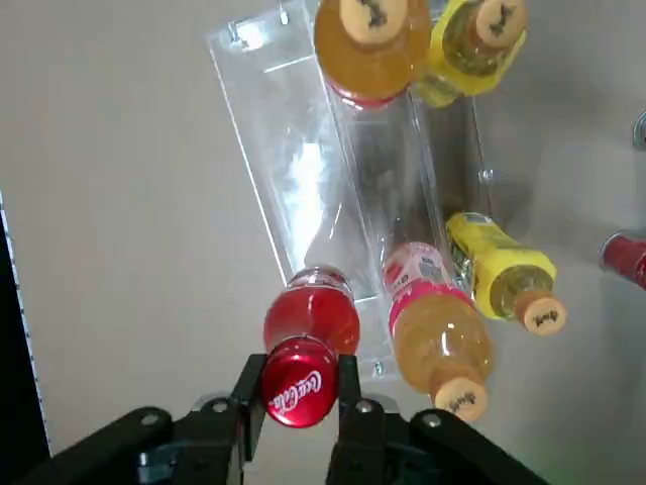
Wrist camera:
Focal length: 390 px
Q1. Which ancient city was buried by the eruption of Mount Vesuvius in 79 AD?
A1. Pompeii

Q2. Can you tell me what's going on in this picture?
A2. A black robotic gripper holds a red-capped Coca-Cola bottle beside a clear plastic tray, with several other drink bottles around it.

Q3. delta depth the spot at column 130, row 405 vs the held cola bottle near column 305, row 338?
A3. 47.6 centimetres

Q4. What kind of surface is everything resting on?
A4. A plain, light greyish surface

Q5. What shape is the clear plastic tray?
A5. It is roughly rectangular, with long straight dividers.

